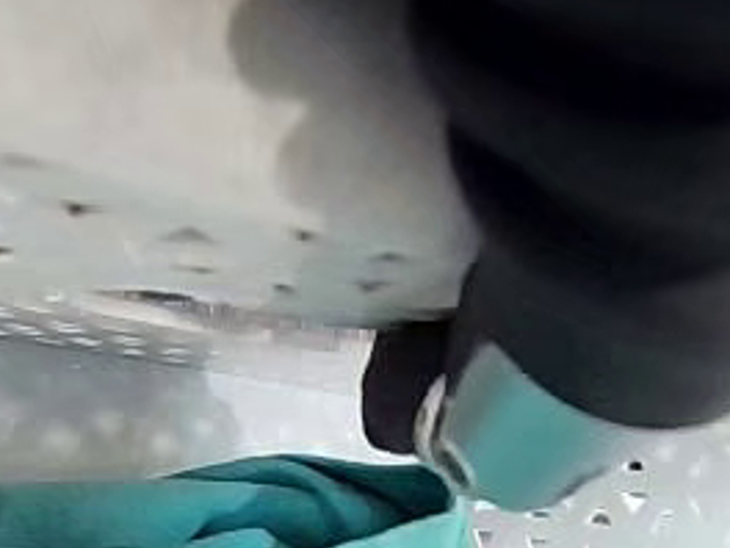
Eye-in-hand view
Estimate how far from the lens the spot at pixel 319,170 is. (Unit: mm) 64
depth from camera for the spot at pixel 535,352
(Unit: mm) 73
Looking from the camera, how much further away is the spot at pixel 217,294 than the spot at pixel 189,256 in mm? 23
Find which of the spot at pixel 241,291 and the spot at pixel 601,23 lies farther from the camera. spot at pixel 241,291
How far would I have to move to get from the spot at pixel 241,291 to the spot at pixel 236,208 in a straight line in mm? 35
Using depth, how far is the spot at pixel 319,170 from the spot at pixel 189,256 in mm? 24
At what distance from the camera does the spot at pixel 236,208 appear in mm? 66
